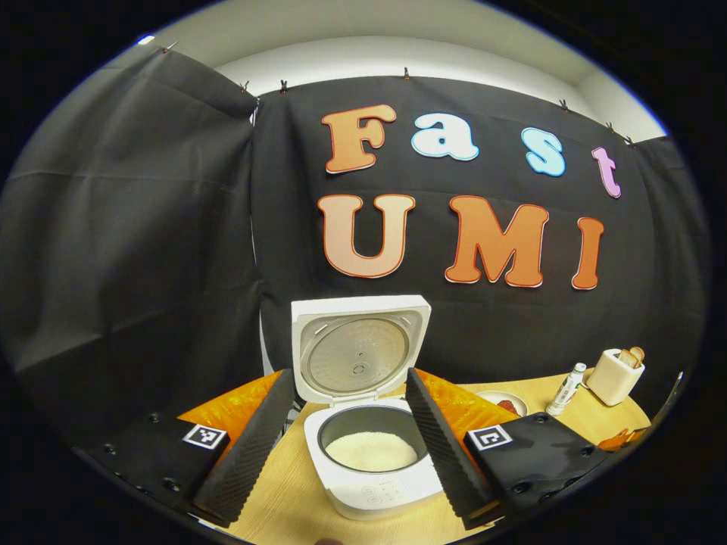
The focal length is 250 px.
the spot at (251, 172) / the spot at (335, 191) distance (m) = 0.376
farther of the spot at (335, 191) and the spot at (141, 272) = spot at (335, 191)
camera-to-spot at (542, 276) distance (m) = 0.672
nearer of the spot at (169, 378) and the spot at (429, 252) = spot at (169, 378)
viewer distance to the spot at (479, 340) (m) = 0.738
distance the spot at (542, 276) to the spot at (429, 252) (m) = 0.429
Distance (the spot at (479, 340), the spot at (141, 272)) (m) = 1.026
